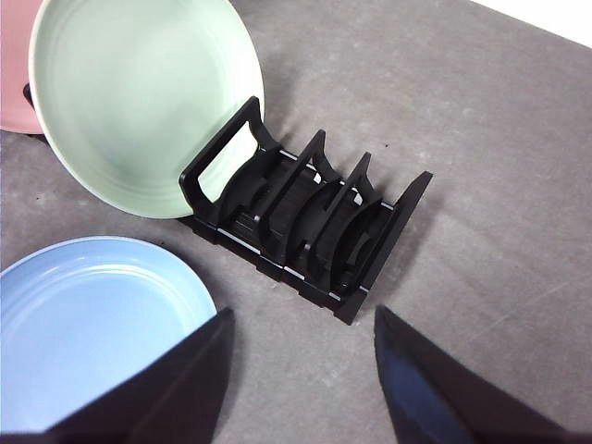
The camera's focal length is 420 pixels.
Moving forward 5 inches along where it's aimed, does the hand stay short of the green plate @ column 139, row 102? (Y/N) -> Y
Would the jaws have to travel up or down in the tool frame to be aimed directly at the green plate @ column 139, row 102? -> up
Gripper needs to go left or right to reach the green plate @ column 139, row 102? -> left
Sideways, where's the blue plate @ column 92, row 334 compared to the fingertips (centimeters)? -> 16.4 centimeters to the left
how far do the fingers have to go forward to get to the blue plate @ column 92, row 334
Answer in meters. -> 0.167 meters
